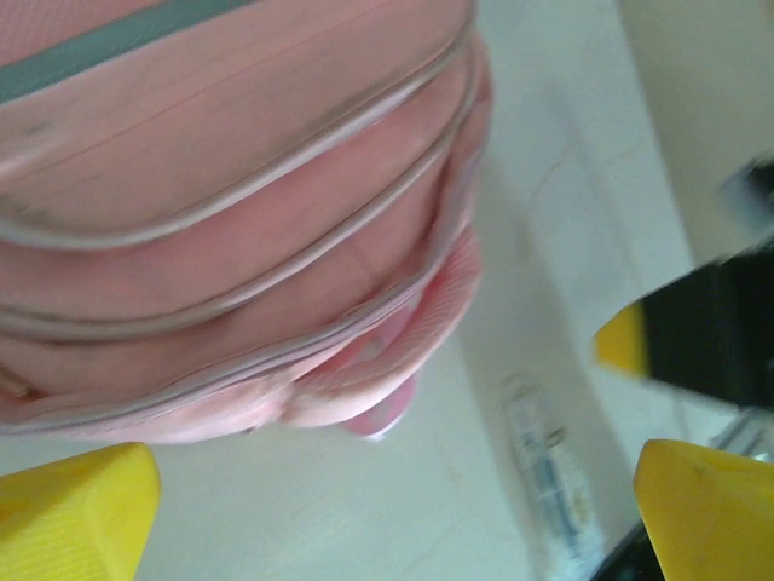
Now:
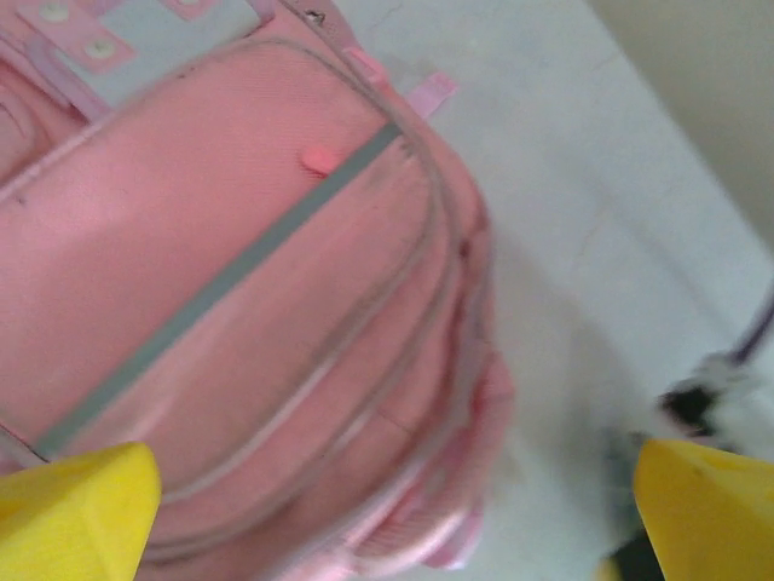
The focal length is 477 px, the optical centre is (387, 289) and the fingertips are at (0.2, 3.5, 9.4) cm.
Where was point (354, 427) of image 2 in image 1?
[326, 246]
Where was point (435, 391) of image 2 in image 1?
[406, 251]
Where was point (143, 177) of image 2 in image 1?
out of view
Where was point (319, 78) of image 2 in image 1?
out of view
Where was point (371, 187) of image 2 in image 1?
out of view
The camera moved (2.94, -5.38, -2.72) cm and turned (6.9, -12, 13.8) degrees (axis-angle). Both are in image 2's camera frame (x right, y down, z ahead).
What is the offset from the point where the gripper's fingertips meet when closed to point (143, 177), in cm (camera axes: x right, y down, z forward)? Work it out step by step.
Match in image 1: out of view, so can't triangulate
Depth ≈ 22.5 cm
Right of the camera = (x − centre x) × depth / focal length = (143 − 387) × 22.5 / 477 = -11.5 cm
Down from the camera = (y − centre y) × depth / focal length = (177 − 289) × 22.5 / 477 = -5.3 cm
From the fingertips = (right, down, depth) − fingertips = (-11.5, -5.3, 22.5) − (0.2, 3.5, 9.4) = (-11.7, -8.8, 13.1) cm
Would closing now pinch that exact spot? no
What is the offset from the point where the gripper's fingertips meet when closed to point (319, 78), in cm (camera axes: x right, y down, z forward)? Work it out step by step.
Match in image 1: out of view, so can't triangulate
Depth ≈ 27.0 cm
Right of the camera ≈ -3.9 cm
Down from the camera ≈ -12.1 cm
From the fingertips = (right, down, depth) − fingertips = (-3.9, -12.1, 27.0) − (0.2, 3.5, 9.4) = (-4.1, -15.6, 17.6) cm
Would closing now pinch that exact spot? no
